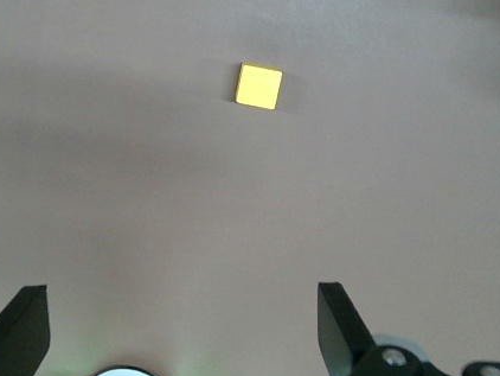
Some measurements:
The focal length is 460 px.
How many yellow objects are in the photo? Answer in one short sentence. There is one yellow object.
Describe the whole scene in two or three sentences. A small yellow block sits on a plain grey surface, towards the top of the view. Dark gripper parts reach in from the lower left and lower right corners. At the bottom edge, part of a bright white rounded shape with a dark rim is visible.
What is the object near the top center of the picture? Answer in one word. Block
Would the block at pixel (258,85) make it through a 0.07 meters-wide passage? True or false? True
